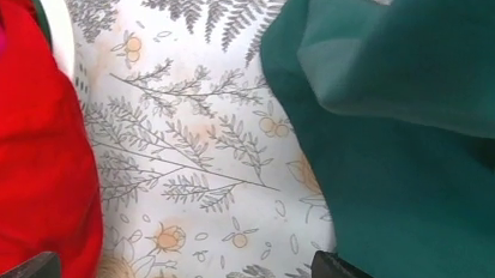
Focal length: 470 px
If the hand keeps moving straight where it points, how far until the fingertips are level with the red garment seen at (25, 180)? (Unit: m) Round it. approximately 0.07 m
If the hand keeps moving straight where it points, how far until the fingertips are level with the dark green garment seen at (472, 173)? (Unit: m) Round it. approximately 0.09 m
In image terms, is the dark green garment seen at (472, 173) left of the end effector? no
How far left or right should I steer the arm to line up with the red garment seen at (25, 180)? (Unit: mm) left by 78 mm
